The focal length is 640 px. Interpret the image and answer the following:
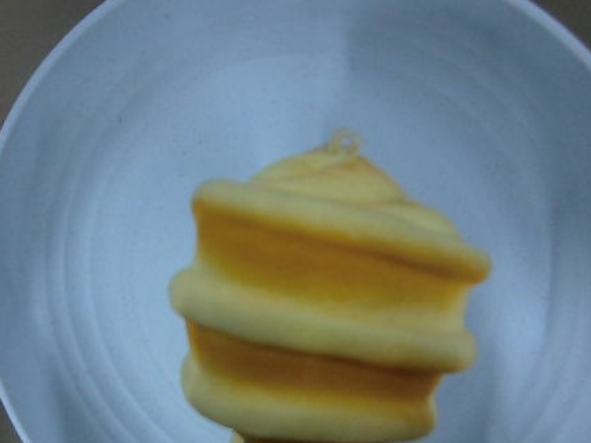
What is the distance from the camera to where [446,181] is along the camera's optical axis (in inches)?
7.64

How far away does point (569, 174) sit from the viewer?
18.3 cm

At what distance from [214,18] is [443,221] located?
0.294ft

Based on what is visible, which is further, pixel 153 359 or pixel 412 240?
pixel 153 359

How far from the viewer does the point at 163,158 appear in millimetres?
202

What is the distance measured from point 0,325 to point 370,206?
136 millimetres

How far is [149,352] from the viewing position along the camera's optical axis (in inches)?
8.49

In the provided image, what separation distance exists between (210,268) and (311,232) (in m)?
0.021

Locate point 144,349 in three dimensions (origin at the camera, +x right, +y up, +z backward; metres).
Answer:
(-0.051, -0.044, -0.215)

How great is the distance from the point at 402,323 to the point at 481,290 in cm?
8.5

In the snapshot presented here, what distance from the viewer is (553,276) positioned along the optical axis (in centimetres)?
19.3

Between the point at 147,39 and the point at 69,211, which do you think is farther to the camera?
the point at 69,211

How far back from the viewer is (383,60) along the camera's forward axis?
0.610ft

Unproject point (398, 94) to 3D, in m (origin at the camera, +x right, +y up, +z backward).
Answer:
(0.030, 0.037, -0.190)

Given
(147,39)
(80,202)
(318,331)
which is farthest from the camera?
(80,202)

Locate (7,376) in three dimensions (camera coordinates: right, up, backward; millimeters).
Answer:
(-92, -50, -200)

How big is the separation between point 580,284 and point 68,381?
0.533 ft

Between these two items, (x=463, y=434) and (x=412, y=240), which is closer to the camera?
(x=412, y=240)

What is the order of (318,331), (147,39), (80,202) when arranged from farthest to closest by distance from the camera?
(80,202)
(147,39)
(318,331)

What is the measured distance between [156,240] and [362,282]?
0.108 m

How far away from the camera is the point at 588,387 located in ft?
0.612

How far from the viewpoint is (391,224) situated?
120 mm

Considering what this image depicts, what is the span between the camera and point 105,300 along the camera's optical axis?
0.212 m
